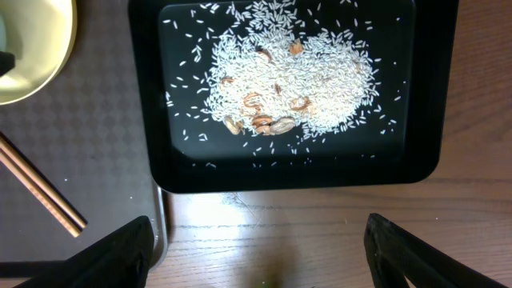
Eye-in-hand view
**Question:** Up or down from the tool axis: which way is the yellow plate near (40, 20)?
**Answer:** It's up.

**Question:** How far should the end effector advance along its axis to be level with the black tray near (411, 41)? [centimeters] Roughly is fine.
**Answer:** 20 cm.

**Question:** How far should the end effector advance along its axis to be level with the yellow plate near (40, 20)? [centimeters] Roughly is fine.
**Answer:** 20 cm.

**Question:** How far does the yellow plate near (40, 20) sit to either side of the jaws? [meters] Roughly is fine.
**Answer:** It's 0.20 m to the left.

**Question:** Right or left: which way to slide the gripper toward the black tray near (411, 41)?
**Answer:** Pretty sure it's right.

